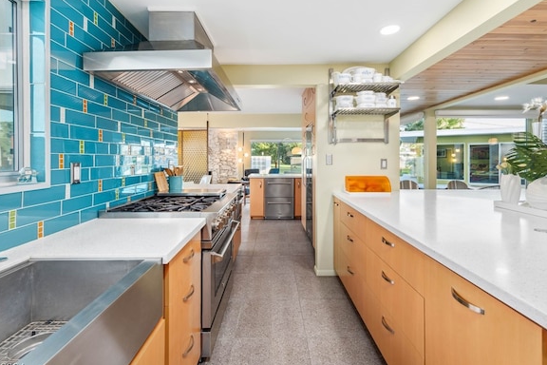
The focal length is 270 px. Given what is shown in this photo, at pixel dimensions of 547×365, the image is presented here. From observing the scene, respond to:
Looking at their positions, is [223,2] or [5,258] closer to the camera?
[5,258]

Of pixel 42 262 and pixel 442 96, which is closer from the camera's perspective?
pixel 42 262

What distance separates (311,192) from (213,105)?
194 centimetres

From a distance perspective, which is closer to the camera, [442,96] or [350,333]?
[350,333]

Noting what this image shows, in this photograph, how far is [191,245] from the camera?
4.70 ft

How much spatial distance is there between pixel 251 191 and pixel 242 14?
423cm

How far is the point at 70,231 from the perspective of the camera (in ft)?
4.57

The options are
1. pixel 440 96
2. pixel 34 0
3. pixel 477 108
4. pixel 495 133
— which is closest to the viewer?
pixel 34 0

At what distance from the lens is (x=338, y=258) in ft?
9.02

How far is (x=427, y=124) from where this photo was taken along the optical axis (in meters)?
5.06

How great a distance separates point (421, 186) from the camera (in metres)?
6.89

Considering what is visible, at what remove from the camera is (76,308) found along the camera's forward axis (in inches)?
40.0

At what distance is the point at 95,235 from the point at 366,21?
2284 mm

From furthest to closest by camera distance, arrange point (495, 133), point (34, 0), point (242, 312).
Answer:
point (495, 133)
point (242, 312)
point (34, 0)

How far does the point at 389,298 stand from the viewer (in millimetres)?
1481

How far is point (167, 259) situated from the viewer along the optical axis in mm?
1071

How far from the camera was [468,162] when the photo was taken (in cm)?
805

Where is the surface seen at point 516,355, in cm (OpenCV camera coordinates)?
(62, 44, 71)

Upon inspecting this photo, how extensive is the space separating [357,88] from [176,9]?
69.9 inches

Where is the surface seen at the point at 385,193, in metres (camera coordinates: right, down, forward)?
(1.05, 0.10, 2.57)

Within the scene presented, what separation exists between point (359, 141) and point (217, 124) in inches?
183

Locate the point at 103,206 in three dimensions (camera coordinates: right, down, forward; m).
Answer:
(-1.07, 0.15, 1.75)

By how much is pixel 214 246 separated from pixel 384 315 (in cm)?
108
